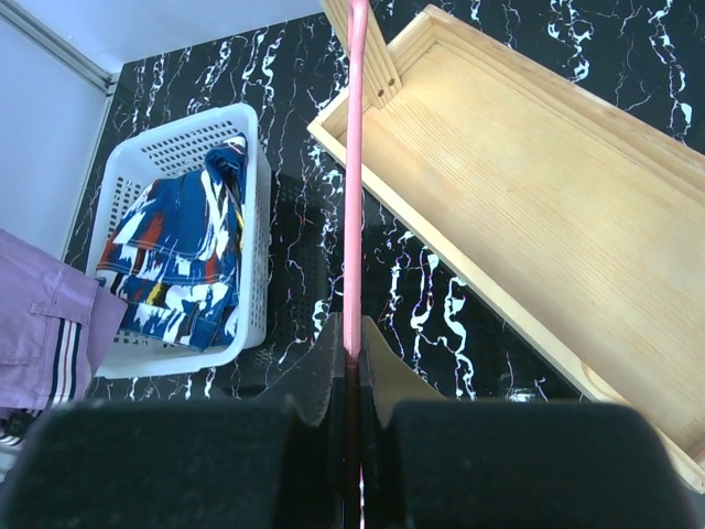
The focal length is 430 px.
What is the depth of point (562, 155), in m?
0.498
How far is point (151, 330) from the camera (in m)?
0.538
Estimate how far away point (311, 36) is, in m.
0.717
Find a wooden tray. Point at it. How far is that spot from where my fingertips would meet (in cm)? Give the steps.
Where the fingertips would meet: at (351, 325), depth: about 14.9 cm
Wooden tray: at (554, 201), depth: about 48.6 cm
Forward = object depth - fingertip depth = 48.6 - 14.9 = 33.7 cm
Right of the fingertips: about 22.5 cm
Down from the fingertips: about -9.6 cm
Straight-line distance = sqrt(forward^2 + right^2 + down^2) = sqrt(33.7^2 + 22.5^2 + (-9.6)^2) = 41.6 cm
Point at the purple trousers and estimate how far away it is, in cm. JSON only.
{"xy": [60, 320], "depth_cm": 42.1}
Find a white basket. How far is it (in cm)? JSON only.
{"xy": [167, 151], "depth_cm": 64.5}
